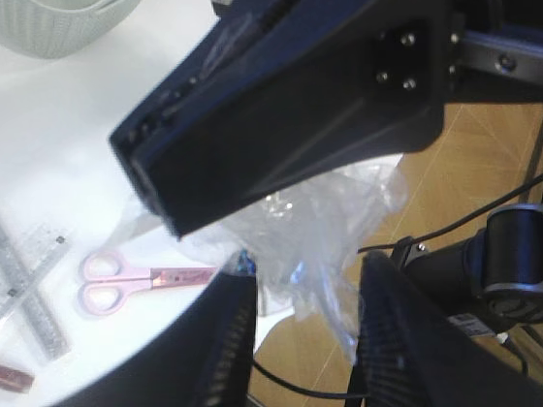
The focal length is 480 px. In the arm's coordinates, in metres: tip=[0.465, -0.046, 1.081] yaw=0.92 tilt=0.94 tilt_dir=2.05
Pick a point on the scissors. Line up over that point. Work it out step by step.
Scissors: pixel (129, 280)
Spot straight below the gripper: (97, 356)
Offset right in the image ≈ 0.014 m
Offset up in the image ≈ 0.060 m
Image right, in the arm's axes = (cos(yaw), sin(yaw)) = (cos(0.92), sin(0.92)) = (0.606, 0.796)
Image up, in the arm's axes = (-sin(yaw), cos(yaw)) = (-0.796, 0.606)
Move = offset right × image right + offset up × image up = 0.014 × (0.606, 0.796) + 0.060 × (-0.796, 0.606) = (-0.039, 0.048) m
New position = tip + move = (0.465, -0.046) + (-0.039, 0.048) = (0.426, 0.002) m
Distance to move = √((-0.039)² + 0.048²) = 0.062 m
Already lined up (within 0.02 m)? 0.062 ≥ 0.02, so no
